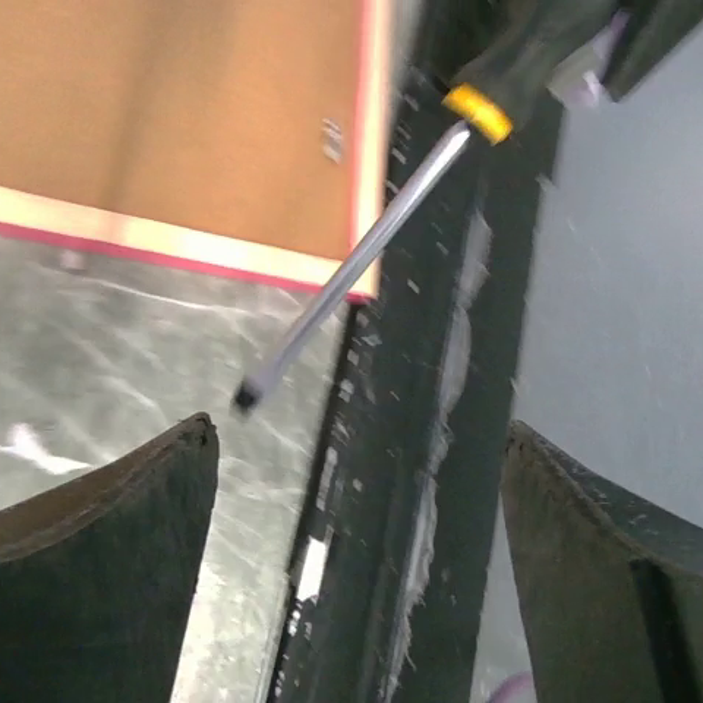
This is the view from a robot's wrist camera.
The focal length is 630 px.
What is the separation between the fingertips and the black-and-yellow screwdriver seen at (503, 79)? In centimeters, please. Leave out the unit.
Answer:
8.7
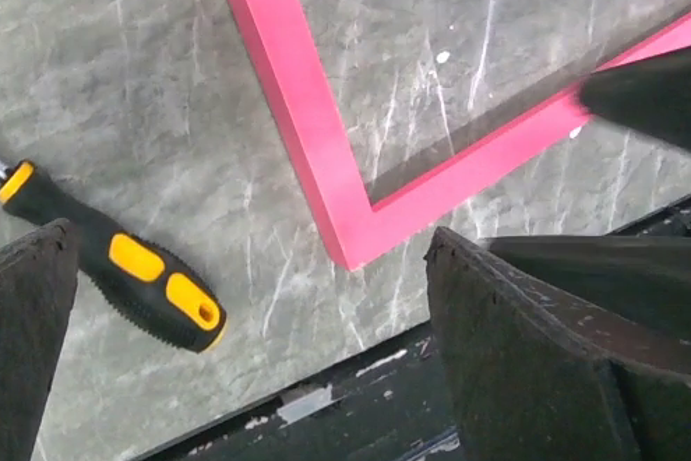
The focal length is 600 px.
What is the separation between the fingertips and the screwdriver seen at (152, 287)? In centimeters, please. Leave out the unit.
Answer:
9.0
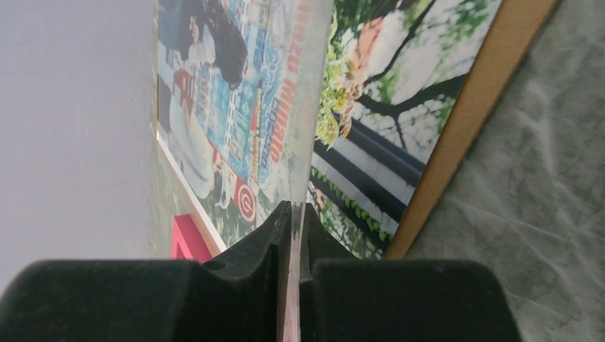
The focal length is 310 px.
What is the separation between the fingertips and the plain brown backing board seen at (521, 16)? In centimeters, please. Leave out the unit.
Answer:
11.0
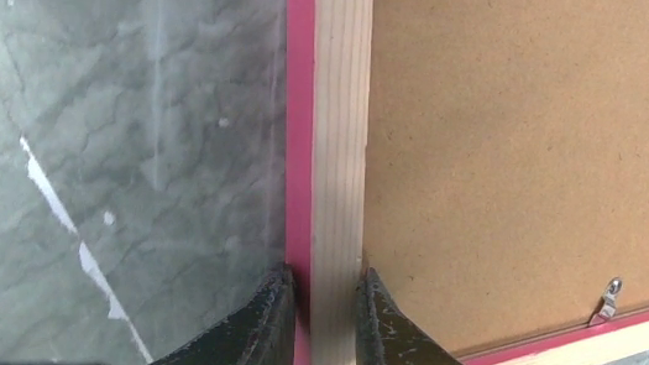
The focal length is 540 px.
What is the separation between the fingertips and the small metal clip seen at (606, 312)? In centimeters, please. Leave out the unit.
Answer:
11.8
